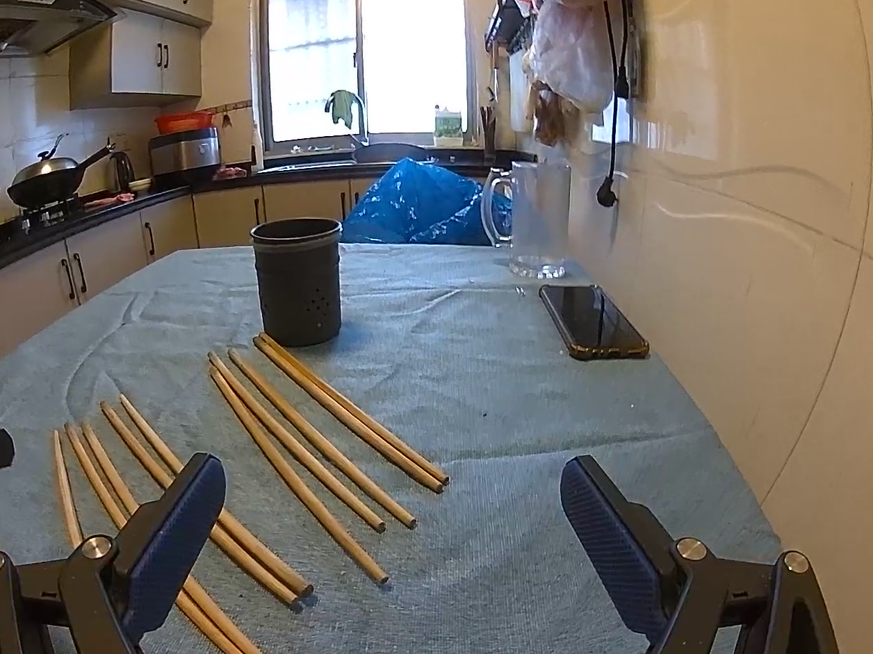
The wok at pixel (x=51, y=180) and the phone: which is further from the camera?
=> wok
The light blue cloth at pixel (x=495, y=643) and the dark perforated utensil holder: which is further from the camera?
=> dark perforated utensil holder
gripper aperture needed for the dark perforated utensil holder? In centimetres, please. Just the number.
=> 7.0
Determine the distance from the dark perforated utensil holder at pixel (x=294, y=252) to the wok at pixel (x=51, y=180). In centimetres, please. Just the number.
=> 134.7
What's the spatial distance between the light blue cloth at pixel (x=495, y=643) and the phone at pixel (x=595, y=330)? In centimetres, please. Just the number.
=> 30.6
